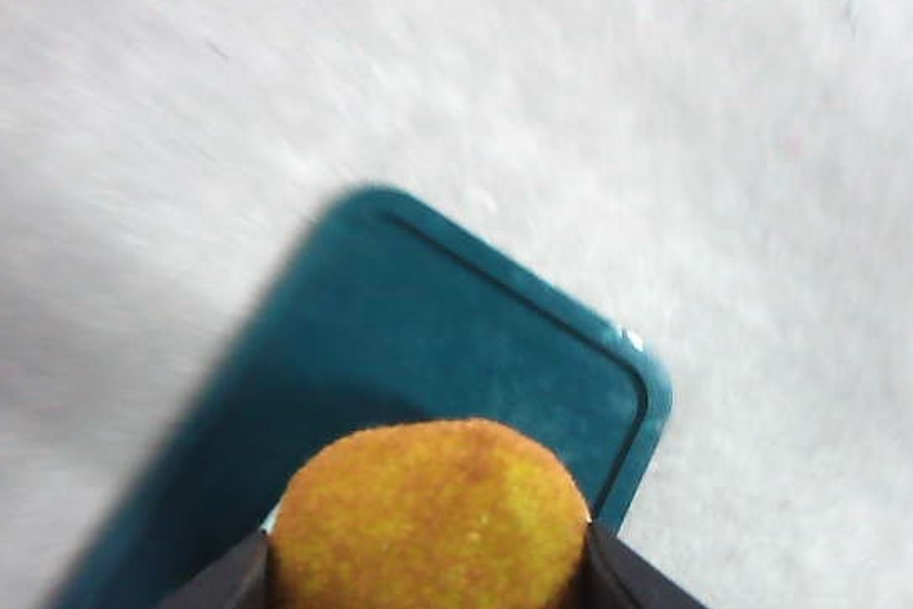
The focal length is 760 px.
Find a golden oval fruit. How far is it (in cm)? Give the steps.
Position in the image: (427, 586)
Edge pixels: (273, 593), (577, 593)
Size in the image = 577 - 273 = 304 px
True size: about 4.4 cm
Distance from the camera = focal length * true size / size in the image = 760 * 4.4 / 304 = 11.0 cm
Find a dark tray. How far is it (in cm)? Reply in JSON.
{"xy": [434, 332], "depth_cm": 31.1}
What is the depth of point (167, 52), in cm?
31.5
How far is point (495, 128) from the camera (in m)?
0.343
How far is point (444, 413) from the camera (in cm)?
30.3
